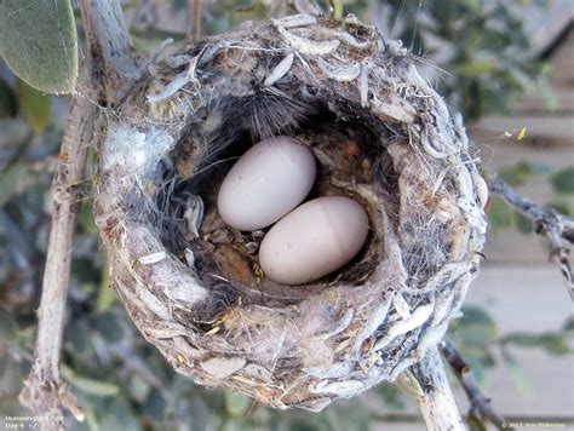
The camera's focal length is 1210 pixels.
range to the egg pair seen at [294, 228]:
143 mm
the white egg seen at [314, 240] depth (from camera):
142 mm
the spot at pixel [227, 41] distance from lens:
127 mm
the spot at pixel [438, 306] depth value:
127 mm
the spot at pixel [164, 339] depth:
127 mm
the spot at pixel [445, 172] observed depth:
127 mm
